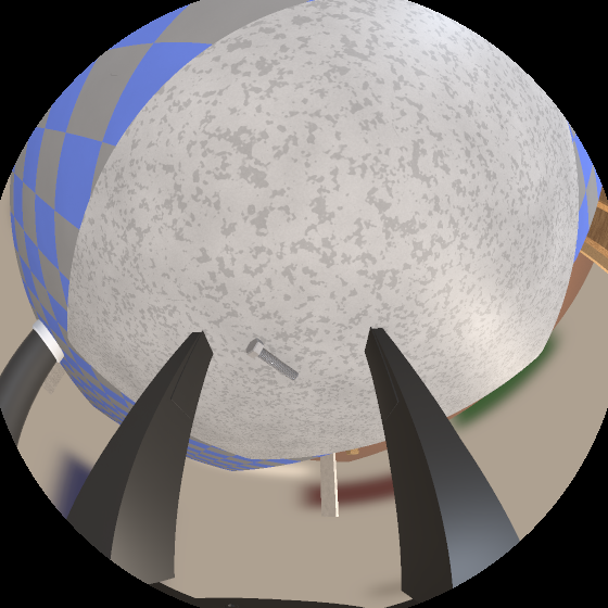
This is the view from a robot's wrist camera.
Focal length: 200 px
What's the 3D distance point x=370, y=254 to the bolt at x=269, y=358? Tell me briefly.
~7.1 cm
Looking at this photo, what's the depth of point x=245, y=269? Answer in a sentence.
Its depth is about 8.0 cm.
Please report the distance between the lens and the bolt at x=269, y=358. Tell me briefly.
Somewhere near 10.2 cm.
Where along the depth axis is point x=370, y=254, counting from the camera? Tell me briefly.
Maybe 7.6 cm.
